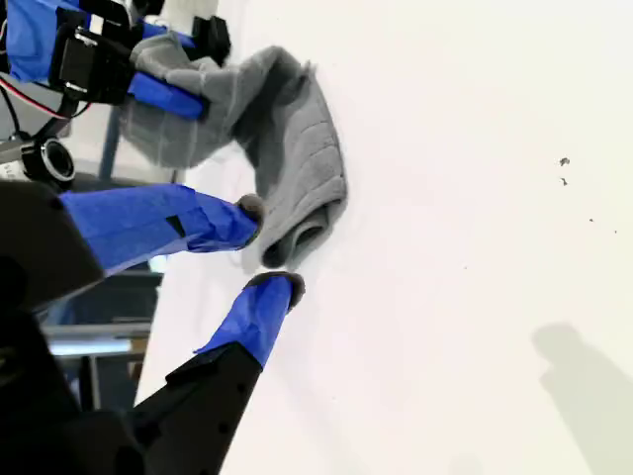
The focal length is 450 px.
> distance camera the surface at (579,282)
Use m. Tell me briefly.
Along the camera's viewing axis, the surface at (579,282) is 0.185 m out.
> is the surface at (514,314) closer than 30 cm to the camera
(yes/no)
yes
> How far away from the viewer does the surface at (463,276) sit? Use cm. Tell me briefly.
From the viewpoint of this photo, the surface at (463,276) is 23.6 cm away.
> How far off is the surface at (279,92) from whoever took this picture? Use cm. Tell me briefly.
Along the camera's viewing axis, the surface at (279,92) is 43.3 cm out.
